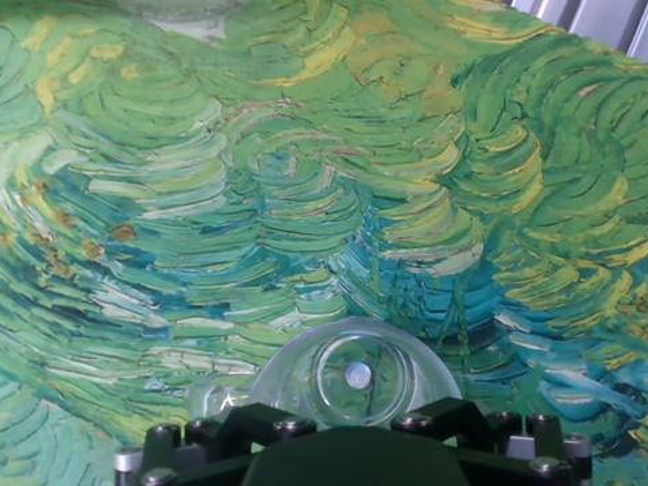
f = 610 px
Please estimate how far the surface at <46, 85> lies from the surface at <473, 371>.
About 31.5 centimeters

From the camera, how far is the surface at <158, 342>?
About 37.8 centimeters

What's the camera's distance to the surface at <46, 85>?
About 38.9 centimeters

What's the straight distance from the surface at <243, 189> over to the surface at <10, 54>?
About 16.7 centimeters

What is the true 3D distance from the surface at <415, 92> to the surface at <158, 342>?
About 21.9 centimeters

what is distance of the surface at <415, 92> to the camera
About 37.4 centimeters

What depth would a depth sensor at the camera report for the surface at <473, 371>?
About 36.7 centimeters

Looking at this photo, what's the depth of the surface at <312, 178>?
About 37.6 centimeters

